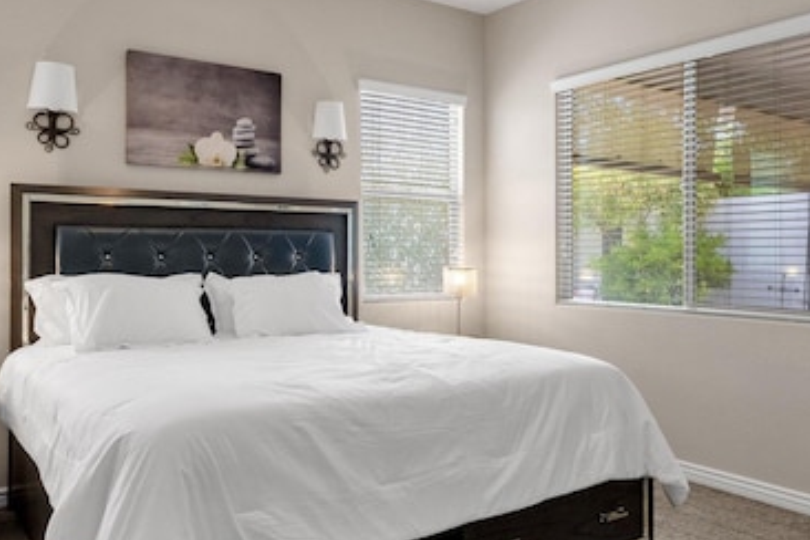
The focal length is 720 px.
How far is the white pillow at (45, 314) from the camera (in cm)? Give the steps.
Edge pixels: (47, 275), (52, 344)
Actual size ~ 31.7 cm
Size in the image = sqrt((52 - 47)**2 + (344 - 275)**2) = 69 px
Distance from the camera = focal length * actual size / size in the image = 720 * 31.7 / 69 = 330.8 cm
